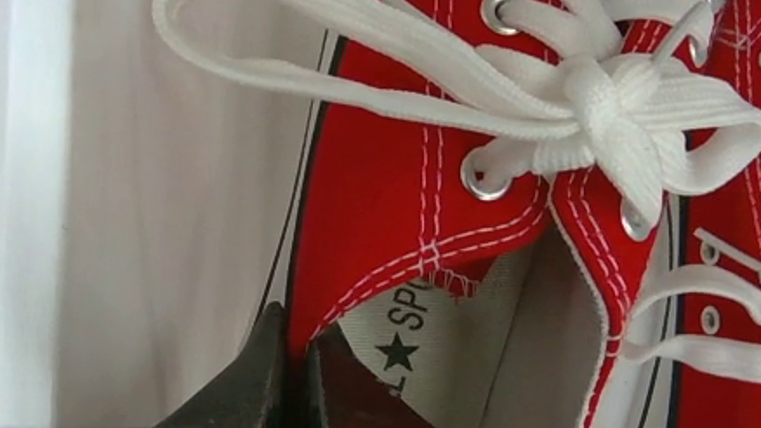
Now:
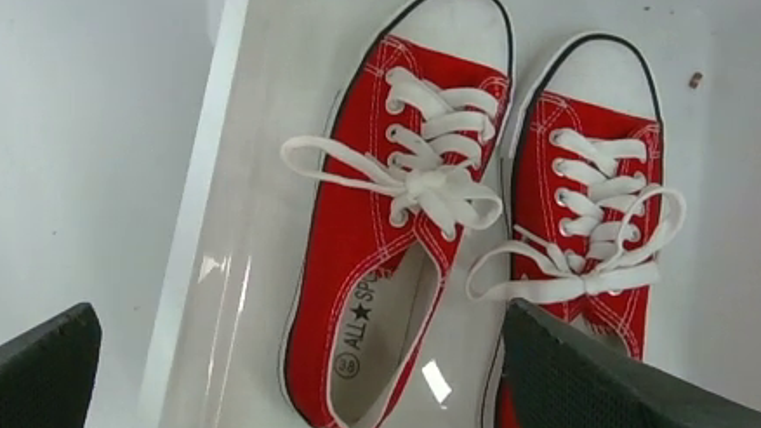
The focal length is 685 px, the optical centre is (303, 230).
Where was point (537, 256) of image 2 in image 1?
[746, 294]
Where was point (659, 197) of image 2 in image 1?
out of view
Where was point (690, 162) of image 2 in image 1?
out of view
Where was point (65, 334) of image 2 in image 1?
on the gripper
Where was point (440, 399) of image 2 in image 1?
out of view
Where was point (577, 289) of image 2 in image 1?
out of view
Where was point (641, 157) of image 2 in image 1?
out of view
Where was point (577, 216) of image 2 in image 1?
out of view
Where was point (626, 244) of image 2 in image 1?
out of view
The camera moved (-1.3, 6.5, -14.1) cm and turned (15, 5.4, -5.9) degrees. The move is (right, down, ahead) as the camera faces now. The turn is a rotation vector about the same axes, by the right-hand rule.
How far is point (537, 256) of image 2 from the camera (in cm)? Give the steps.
Match in image 1: (746, 294)
Lens distortion: small
Without the rotation = (746, 294) rotated by (-15, -5.4, 5.9) degrees = (667, 519)
Shift in y = 519 − 256 = 263 px
Pixels from centre = 519 − 230 = 289 px
Depth = (focal length × move down − pixels from centre × move ahead) / shift = (685 × 6.5 − 289 × (-14.1)) / 263 = (4452.5 − (-4074.9)) / 263 = 8527.4 / 263 = 32.4 cm
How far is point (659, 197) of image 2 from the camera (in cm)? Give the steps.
Match in image 1: out of view, so can't triangulate
Depth ≈ 35.2 cm
